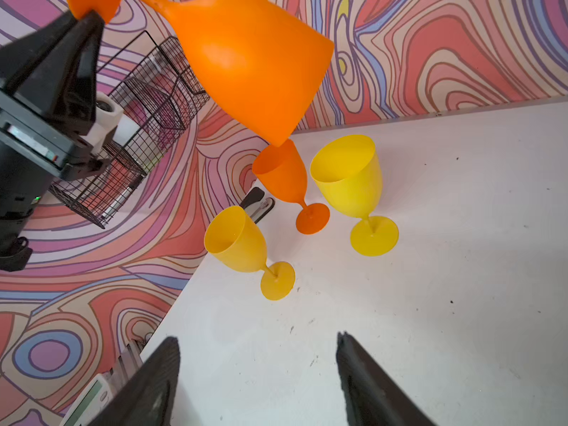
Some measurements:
- Going by depth from the camera, is the surface at <177, 18> the nearer one relative to the surface at <33, 327>?
- yes
- what's the real distance the surface at <162, 59> to the surface at <426, 243>
Round it.
- 0.62m
- Distance of the surface at <477, 211> from the lens? Round it.
- 0.38m
- how far apart the surface at <459, 96> and the surface at <33, 327>
Round it.
- 0.95m
- Depth of the surface at <426, 243> from the viewer? Round it.
- 0.38m
